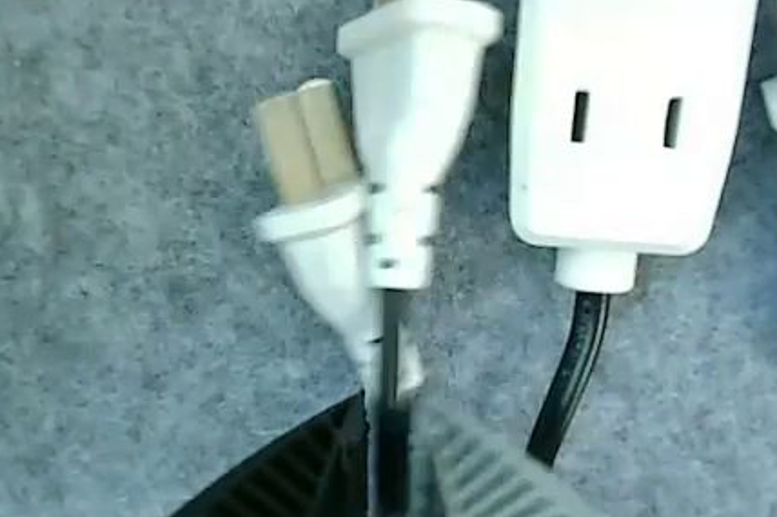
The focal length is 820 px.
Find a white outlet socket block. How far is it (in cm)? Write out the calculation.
Location: (629, 64)
Edge pixels: (515, 63), (743, 86)
Size in pixels = √((743 − 515)² + (86 − 63)²) = 229 px
True size ≈ 2.9 cm
Depth = focal length × true size / size in pixels = 820 × 2.9 / 229 = 10.4 cm
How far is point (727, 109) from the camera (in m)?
0.104
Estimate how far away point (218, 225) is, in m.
0.136
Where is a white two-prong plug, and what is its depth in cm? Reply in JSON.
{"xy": [416, 55], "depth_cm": 10.8}
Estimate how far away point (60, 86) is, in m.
0.132
